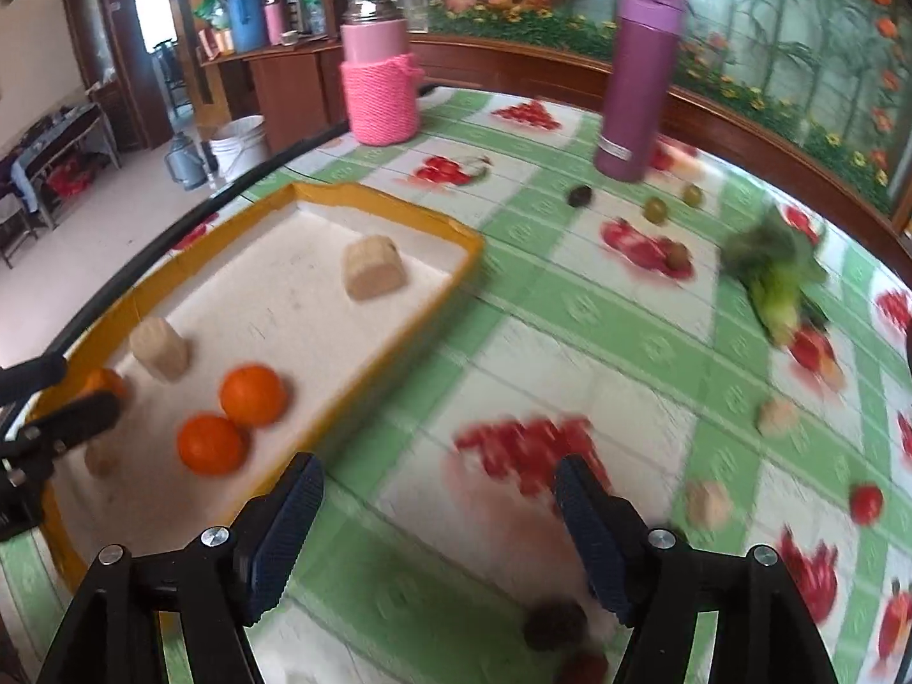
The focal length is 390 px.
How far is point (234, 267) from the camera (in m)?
0.273
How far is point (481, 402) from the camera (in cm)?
20.6
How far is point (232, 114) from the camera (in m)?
1.561
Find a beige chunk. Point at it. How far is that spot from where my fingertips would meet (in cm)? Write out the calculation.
Where the fingertips would meet: at (438, 462), depth ≈ 12.9 cm
Beige chunk: at (373, 267), depth ≈ 22.3 cm
Forward = object depth - fingertip depth = 22.3 - 12.9 = 9.4 cm
Right of the fingertips ≈ -3.7 cm
Down from the fingertips ≈ -8.7 cm
Distance = √(forward² + right² + down²) = √(9.4² + (-3.7)² + (-8.7)²) = 13.3 cm
